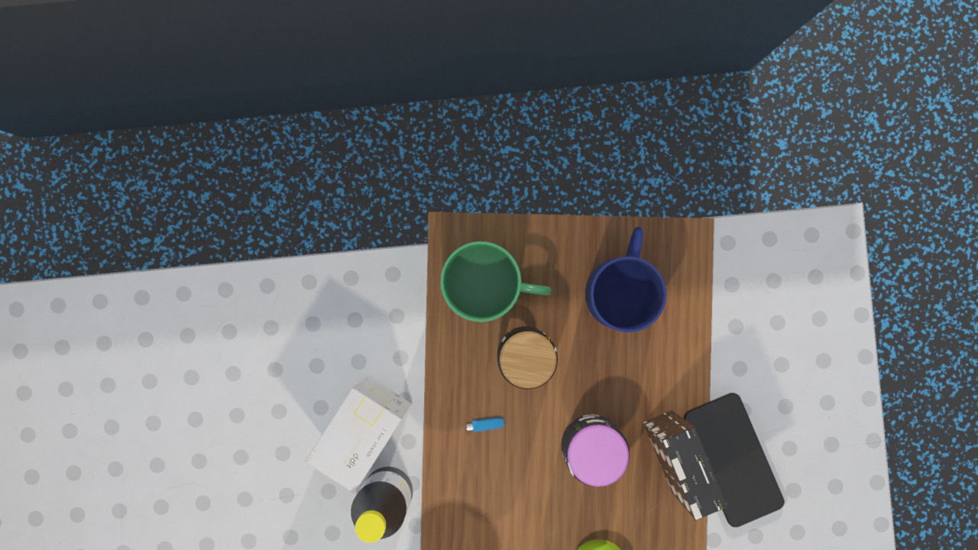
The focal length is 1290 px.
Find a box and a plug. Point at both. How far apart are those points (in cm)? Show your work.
Box: at (358, 433), depth ≈ 136.8 cm
Plug: at (485, 424), depth ≈ 153.8 cm
Gap across the image ≈ 13.4 cm
Depth gap = 153.8 − 136.8 = 17.0 cm
Total distance = √(gap across the image² + depth gap²) = √(13.4² + 17.0²) = 21.6 cm
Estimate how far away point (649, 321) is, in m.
1.469
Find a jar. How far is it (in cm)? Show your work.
Location: (594, 450)
Edge pixels: (568, 425), (620, 476)
Span in pixels = √((620 − 568)² + (476 − 425)²) = 73 px
Physical span ≈ 8.4 cm
Depth = focal length × physical span / span in pixels = 1290 × 8.4 / 73 = 148.4 cm
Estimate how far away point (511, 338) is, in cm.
143.3
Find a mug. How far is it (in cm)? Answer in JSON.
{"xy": [626, 290], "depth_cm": 154.2}
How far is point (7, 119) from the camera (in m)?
1.953
